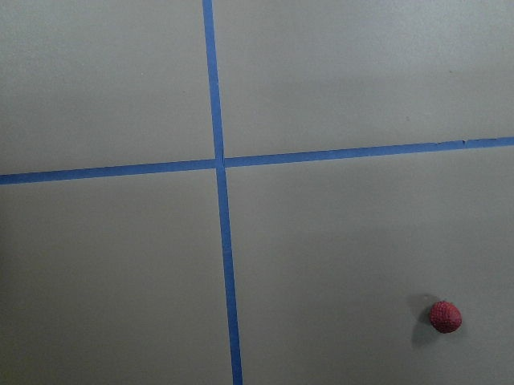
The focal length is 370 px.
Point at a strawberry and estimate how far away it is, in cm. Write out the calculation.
Position in the image: (445, 316)
Edges: (434, 327), (455, 306)
Size in pixels = √((455 − 434)² + (327 − 306)²) = 30 px
Real size ≈ 3.0 cm
Distance from the camera = focal length × real size ÷ size in pixels = 370 × 3.0 ÷ 30 = 37.0 cm
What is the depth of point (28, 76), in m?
0.385
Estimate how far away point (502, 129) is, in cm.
40.8
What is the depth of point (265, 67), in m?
0.397
